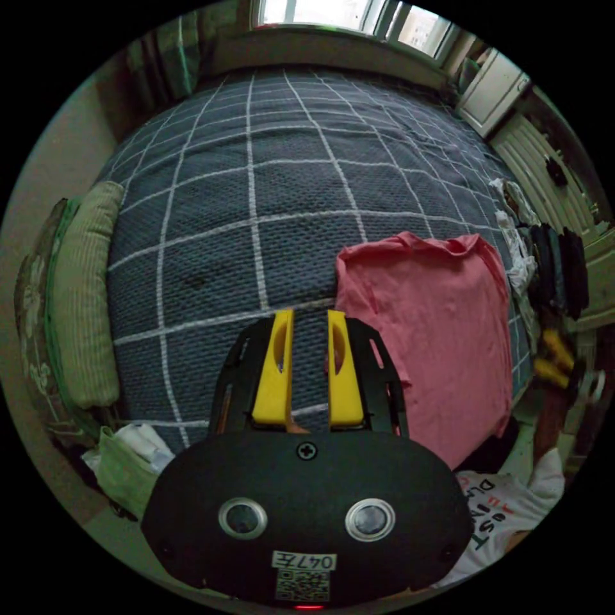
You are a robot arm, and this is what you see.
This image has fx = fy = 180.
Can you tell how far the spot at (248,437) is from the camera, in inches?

Estimated at 2in.

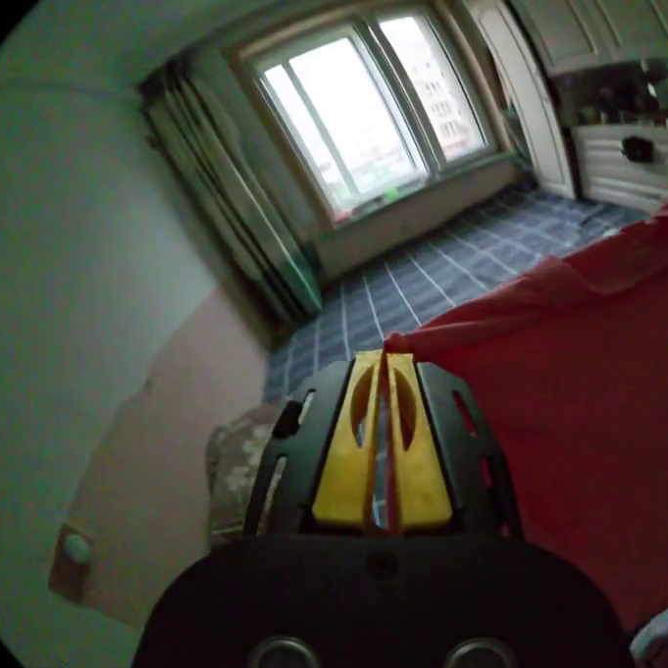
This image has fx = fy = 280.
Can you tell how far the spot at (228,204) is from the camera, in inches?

Estimated at 63in.

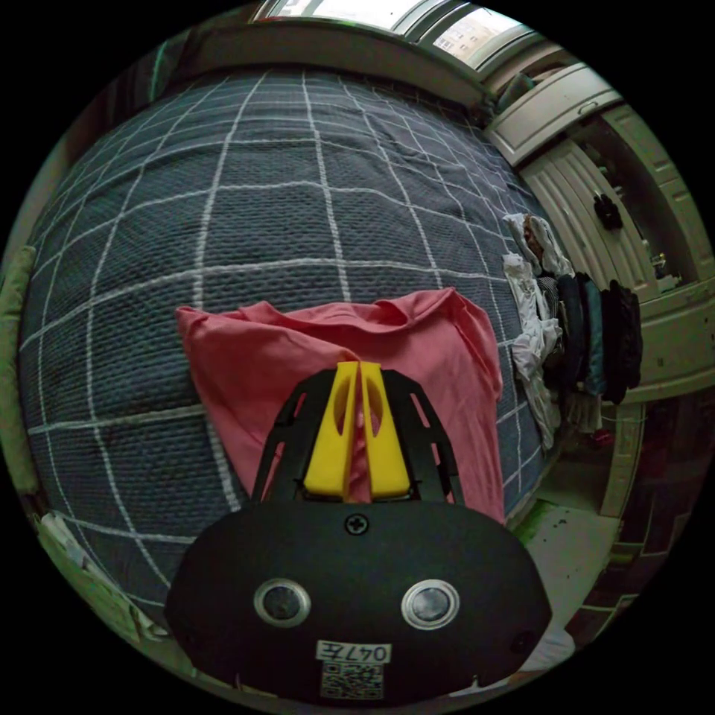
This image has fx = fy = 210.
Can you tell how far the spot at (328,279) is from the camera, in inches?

Estimated at 9in.

